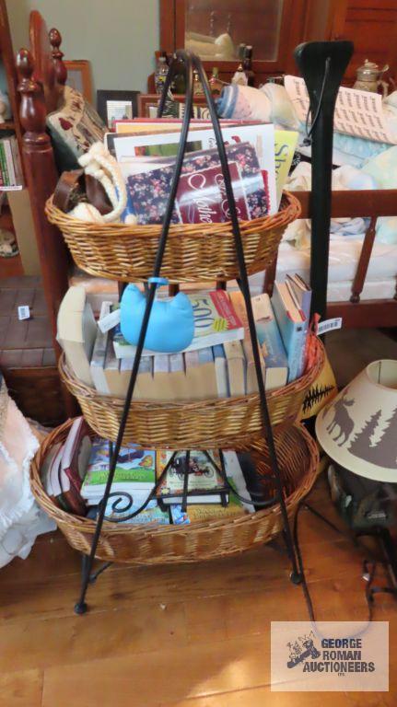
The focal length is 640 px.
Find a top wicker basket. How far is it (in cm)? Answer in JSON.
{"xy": [180, 246], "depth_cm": 90.0}
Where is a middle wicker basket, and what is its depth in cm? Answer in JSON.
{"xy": [192, 414], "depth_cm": 105.0}
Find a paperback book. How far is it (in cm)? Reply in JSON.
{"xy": [201, 188], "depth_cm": 93.1}
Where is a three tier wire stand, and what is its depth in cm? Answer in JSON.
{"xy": [196, 414], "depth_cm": 105.0}
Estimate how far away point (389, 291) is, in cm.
158.4
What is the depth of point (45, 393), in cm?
154.9
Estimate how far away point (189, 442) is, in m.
1.085
